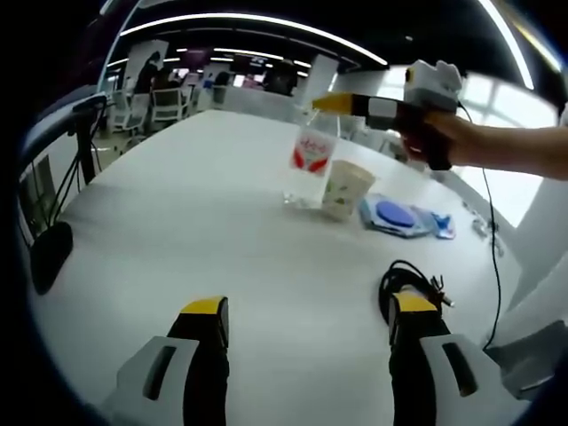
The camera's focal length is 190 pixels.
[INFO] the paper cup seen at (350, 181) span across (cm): 5.4
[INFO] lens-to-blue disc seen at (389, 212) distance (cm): 36.2
